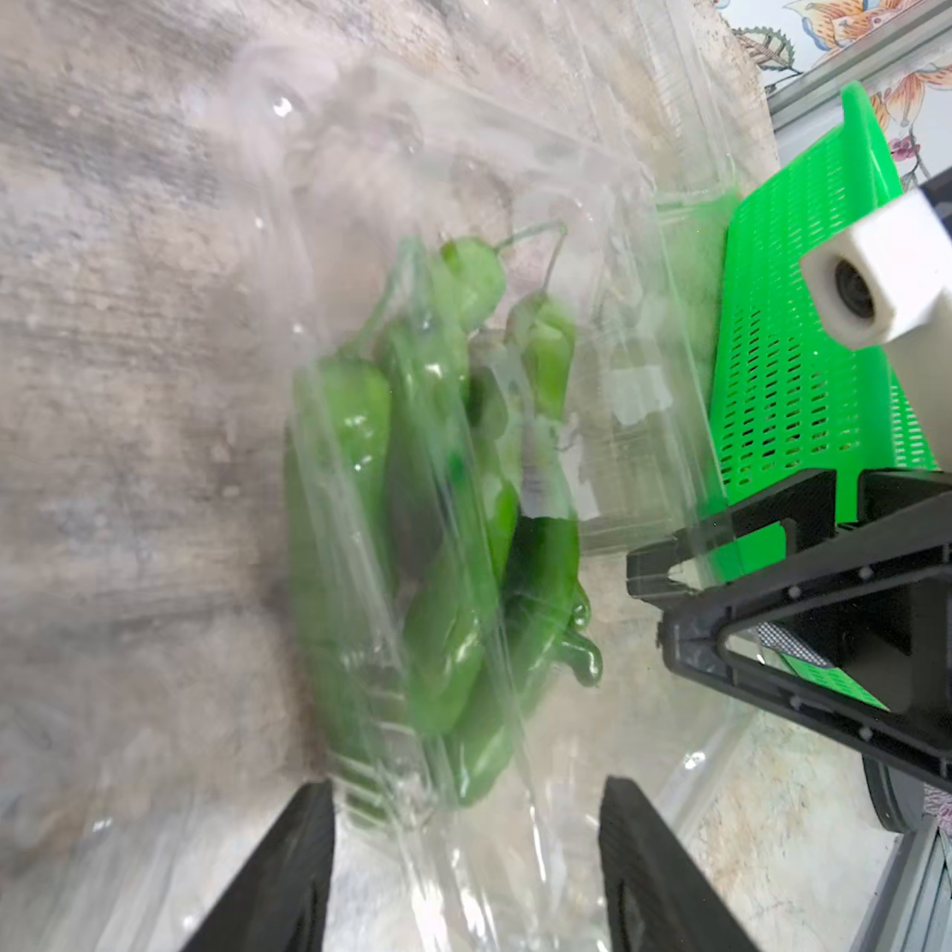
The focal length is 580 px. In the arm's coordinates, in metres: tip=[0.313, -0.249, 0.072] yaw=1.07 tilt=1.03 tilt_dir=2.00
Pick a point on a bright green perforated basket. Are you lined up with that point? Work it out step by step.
Bright green perforated basket: pixel (813, 407)
Spot straight below the gripper: (289, 772)
Gap right in the picture ≈ 0.218 m
Gap up in the picture ≈ 0.133 m
Picture right, in the arm's axes = (cos(yaw), sin(yaw)) = (cos(1.07), sin(1.07)) = (0.480, 0.877)
Picture up, in the arm's axes = (-sin(yaw), cos(yaw)) = (-0.877, 0.480)
Move = gap right × picture right + gap up × picture up = 0.218 × (0.480, 0.877) + 0.133 × (-0.877, 0.480) = (-0.012, 0.255) m
Target = tip + move = (0.313, -0.249) + (-0.012, 0.255) = (0.301, 0.006) m
Length of the move = √((-0.012)² + 0.255²) = 0.255 m
Lined up (within 0.02 m)? 0.255 ≥ 0.02, so no
